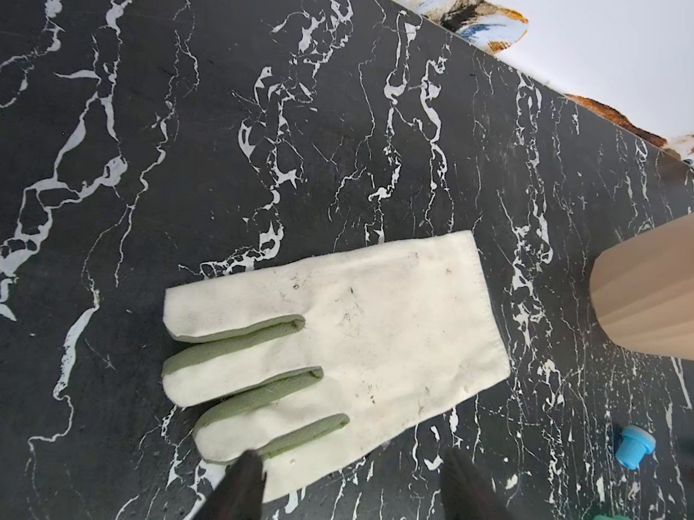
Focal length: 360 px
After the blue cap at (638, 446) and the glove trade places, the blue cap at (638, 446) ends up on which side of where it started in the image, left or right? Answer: left
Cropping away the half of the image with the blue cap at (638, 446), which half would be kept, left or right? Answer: left
